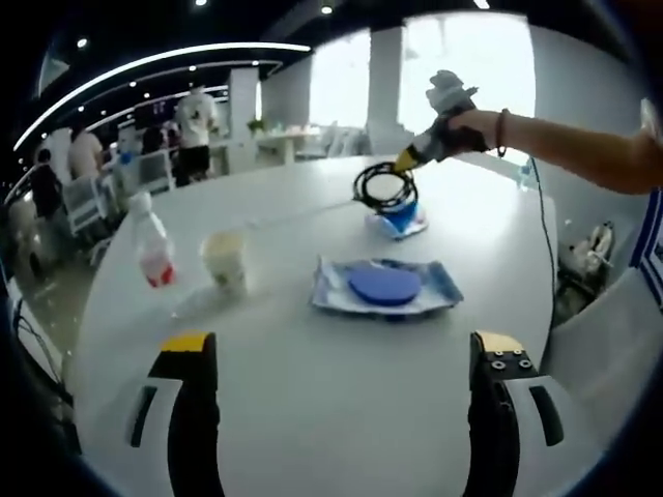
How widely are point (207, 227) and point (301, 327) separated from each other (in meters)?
0.374

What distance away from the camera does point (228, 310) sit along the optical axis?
0.864ft

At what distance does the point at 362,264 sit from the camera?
35.4 centimetres

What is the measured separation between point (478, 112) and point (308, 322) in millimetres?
373

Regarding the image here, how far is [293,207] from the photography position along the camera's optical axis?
0.566m

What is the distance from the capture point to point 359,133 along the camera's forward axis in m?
2.370

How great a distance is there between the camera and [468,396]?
0.538 ft

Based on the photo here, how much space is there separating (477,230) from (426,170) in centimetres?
72.4

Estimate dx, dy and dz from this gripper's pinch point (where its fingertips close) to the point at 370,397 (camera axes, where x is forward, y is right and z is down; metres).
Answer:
(0.053, 0.032, 0.102)

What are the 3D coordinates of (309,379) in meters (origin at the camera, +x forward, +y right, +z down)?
(0.194, -0.032, 0.141)

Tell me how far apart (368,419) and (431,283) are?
224 millimetres

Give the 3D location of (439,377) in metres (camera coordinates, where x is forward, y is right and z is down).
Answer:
(0.191, 0.109, 0.148)

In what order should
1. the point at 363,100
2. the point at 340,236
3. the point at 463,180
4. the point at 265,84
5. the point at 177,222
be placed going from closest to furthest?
1. the point at 340,236
2. the point at 177,222
3. the point at 463,180
4. the point at 363,100
5. the point at 265,84

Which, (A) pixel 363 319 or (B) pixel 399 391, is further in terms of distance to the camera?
(A) pixel 363 319

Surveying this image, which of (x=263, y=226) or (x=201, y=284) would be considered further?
(x=263, y=226)

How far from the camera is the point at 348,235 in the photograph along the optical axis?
45.0cm

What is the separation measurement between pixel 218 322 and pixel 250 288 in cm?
7.6

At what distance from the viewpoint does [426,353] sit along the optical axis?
220 millimetres

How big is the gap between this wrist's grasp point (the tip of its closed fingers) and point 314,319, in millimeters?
152

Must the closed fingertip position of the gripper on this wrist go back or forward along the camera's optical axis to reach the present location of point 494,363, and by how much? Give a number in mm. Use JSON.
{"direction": "back", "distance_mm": 60}

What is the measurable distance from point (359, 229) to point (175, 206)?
615 mm

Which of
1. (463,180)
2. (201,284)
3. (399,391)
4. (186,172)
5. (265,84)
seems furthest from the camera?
(265,84)

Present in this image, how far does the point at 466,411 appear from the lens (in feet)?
0.485

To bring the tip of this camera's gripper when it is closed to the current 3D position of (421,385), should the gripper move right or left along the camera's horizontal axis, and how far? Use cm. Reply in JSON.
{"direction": "right", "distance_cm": 8.7}

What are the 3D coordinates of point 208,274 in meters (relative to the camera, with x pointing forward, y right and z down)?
(0.321, -0.223, 0.054)

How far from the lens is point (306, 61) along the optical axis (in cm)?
351.7

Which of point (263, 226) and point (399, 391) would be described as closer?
point (399, 391)
